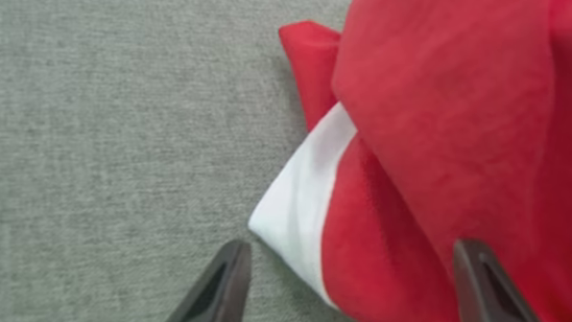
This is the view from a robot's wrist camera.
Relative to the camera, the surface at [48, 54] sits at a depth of 16.7 centimetres.
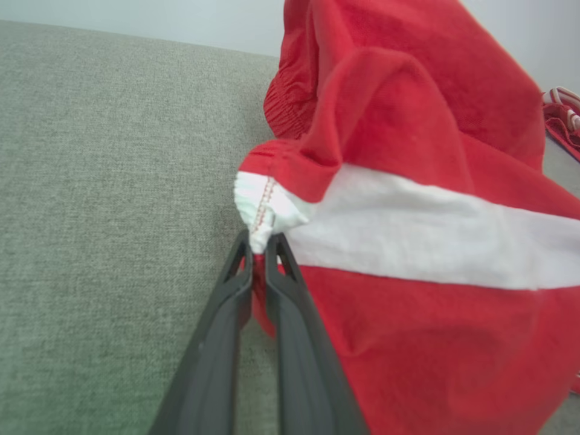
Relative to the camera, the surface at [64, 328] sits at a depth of 8.7 centimetres.
